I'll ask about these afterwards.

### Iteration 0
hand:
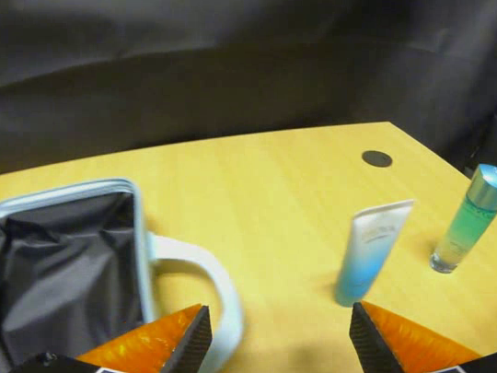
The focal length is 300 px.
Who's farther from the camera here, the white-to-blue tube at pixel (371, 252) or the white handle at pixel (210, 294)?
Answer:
The white handle.

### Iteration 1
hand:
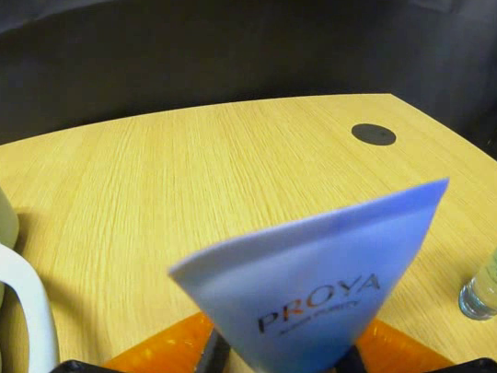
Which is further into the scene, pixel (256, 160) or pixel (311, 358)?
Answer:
Pixel (256, 160).
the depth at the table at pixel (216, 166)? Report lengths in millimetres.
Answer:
Approximately 267 mm.
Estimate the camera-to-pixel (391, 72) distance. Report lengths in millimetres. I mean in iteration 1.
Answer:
Approximately 398 mm.
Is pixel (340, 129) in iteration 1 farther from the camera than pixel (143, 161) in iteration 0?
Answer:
No.

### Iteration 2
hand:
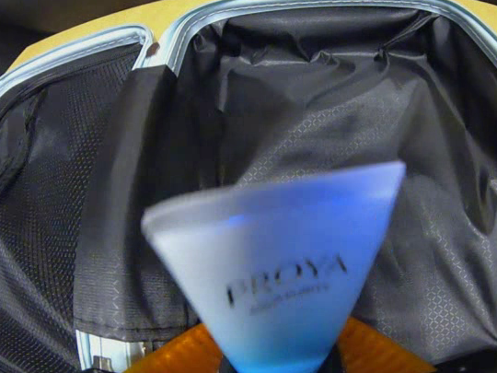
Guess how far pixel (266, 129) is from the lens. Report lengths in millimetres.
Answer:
Approximately 194 mm.
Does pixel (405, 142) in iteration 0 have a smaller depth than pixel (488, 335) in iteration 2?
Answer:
No.

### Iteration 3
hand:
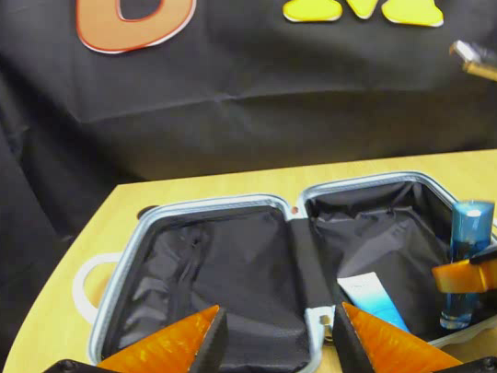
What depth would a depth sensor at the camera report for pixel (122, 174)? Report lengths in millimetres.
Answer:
Approximately 643 mm.
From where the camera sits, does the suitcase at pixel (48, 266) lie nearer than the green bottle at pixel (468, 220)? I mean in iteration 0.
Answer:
No.
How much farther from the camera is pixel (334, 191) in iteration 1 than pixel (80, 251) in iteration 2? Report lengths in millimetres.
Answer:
119 mm.
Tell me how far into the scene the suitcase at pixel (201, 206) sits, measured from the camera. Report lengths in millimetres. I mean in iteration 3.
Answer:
Approximately 424 mm.
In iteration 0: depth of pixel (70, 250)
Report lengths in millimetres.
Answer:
Approximately 282 mm.
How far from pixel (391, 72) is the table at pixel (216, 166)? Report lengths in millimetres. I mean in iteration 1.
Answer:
Approximately 346 mm.
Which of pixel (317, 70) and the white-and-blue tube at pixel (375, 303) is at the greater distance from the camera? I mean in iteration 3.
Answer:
Pixel (317, 70).
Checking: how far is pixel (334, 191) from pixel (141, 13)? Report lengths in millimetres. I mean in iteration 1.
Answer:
Approximately 316 mm.
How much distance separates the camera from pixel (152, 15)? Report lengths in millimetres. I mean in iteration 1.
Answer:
Approximately 280 mm.
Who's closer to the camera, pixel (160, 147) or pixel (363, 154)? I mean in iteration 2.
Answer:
Pixel (160, 147).
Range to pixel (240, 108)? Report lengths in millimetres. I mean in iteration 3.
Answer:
Approximately 556 mm.
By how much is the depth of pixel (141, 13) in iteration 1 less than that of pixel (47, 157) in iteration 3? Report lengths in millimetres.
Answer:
313 mm.
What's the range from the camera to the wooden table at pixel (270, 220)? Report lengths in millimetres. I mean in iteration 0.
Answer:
Approximately 342 mm.
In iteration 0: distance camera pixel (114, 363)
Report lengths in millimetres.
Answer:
Approximately 78 mm.
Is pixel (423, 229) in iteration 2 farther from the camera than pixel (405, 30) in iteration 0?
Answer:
No.
